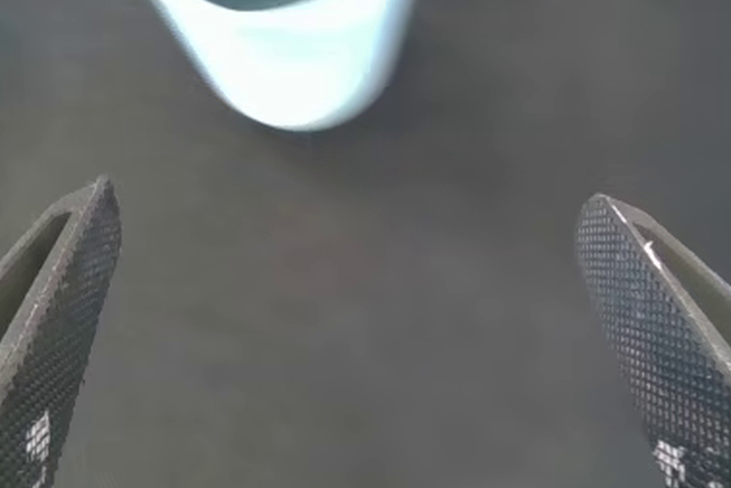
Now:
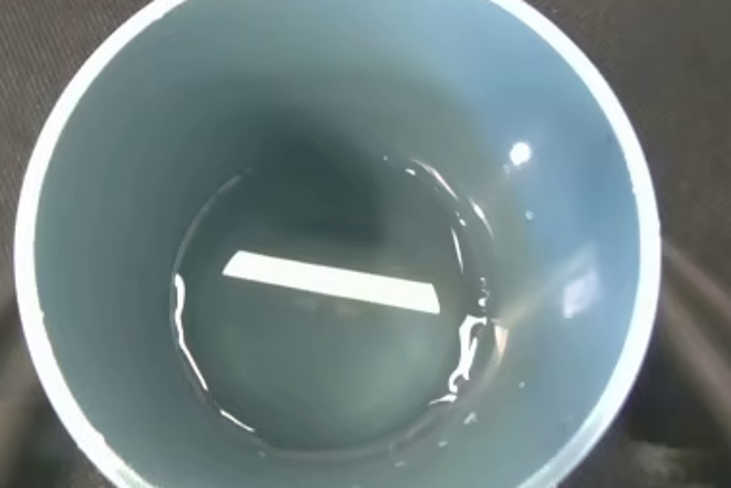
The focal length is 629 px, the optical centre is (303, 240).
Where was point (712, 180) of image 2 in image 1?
out of view
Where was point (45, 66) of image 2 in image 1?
out of view
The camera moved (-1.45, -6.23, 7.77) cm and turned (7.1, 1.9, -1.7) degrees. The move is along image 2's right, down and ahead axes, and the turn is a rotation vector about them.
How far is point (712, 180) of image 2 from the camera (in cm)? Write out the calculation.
Match in image 1: out of view, so can't triangulate
Estimated depth ≈ 17.7 cm
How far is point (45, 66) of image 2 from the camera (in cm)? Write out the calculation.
Match in image 1: out of view, so can't triangulate
Estimated depth ≈ 18.8 cm
